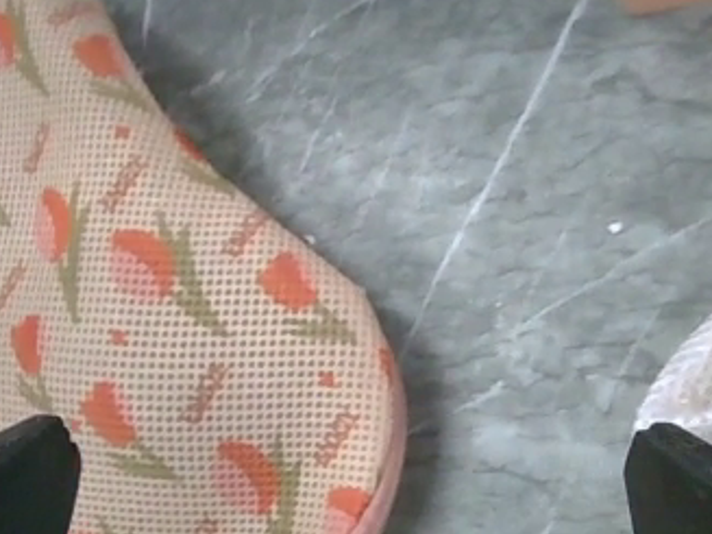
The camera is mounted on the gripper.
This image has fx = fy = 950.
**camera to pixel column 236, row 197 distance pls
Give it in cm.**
33.1 cm.

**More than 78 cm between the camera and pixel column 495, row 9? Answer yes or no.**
No.

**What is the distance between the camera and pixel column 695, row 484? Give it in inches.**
4.5 in.

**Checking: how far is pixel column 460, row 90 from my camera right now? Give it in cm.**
35.7 cm.

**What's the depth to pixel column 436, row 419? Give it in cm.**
33.5 cm.

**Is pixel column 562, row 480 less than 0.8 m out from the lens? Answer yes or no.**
Yes.

